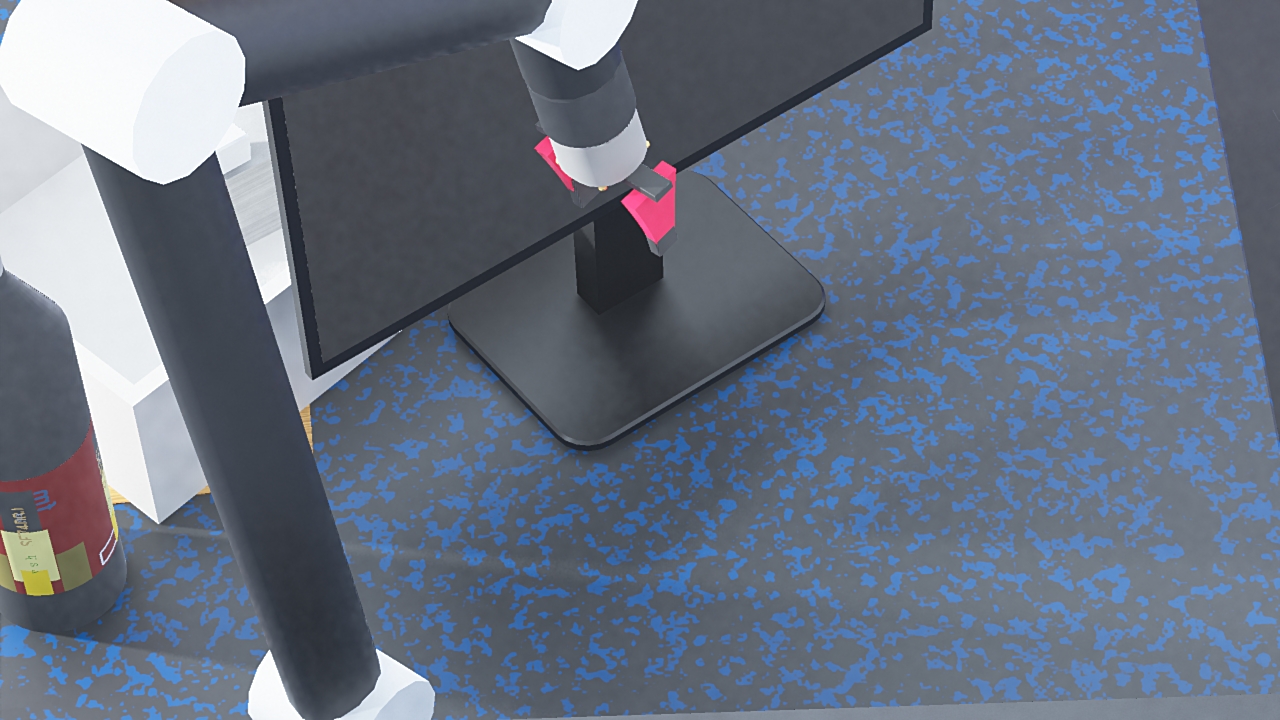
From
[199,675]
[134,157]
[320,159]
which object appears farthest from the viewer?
[199,675]

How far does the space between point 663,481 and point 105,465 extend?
0.364 metres

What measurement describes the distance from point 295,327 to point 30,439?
0.249 metres

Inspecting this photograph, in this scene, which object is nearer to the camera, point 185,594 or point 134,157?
point 134,157

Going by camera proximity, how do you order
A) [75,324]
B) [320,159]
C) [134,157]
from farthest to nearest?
[75,324], [320,159], [134,157]

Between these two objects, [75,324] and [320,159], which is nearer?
[320,159]

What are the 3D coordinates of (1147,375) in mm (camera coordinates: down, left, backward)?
(10, -339, -2262)

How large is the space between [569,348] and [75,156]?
403 mm

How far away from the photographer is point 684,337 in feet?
7.486

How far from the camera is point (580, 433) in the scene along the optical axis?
7.317 ft

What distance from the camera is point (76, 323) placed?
7.590 ft

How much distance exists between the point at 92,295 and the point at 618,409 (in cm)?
38.0

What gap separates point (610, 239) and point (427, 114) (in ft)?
0.825

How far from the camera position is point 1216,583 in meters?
2.149

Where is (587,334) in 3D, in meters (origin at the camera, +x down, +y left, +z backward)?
(-0.017, 0.035, -2.286)

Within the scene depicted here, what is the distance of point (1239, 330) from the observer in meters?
2.285

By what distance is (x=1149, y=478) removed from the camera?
2205mm

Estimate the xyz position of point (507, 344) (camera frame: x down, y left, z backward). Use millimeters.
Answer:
(-10, 89, -2282)

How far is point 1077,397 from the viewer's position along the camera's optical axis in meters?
2.251

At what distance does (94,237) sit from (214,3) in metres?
0.860

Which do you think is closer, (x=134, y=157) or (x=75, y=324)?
(x=134, y=157)

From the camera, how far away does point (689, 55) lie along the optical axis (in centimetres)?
216.0

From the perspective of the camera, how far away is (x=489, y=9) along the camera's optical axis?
5.624ft
